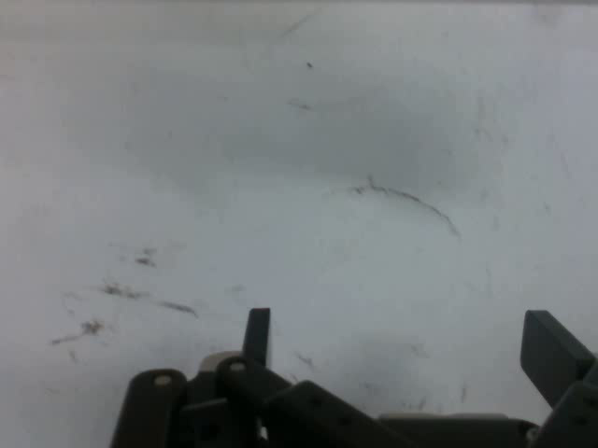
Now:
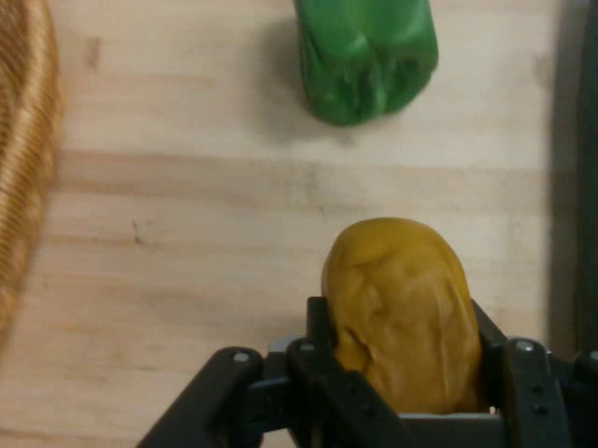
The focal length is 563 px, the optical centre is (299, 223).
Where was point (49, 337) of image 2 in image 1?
out of view
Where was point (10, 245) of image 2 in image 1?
out of view
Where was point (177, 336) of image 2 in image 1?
out of view
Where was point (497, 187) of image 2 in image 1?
out of view
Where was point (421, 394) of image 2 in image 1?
out of view
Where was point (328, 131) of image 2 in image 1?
out of view
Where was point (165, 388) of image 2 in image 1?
out of view
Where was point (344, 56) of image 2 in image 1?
out of view
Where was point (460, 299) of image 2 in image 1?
out of view
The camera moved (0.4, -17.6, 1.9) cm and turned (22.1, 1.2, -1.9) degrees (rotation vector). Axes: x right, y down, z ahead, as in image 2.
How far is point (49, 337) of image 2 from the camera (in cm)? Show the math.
In image 1: out of view, so can't triangulate
Depth by eye ≈ 27.2 cm
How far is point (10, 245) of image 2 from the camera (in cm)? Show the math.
In image 1: out of view, so can't triangulate
Depth by eye ≈ 25.2 cm
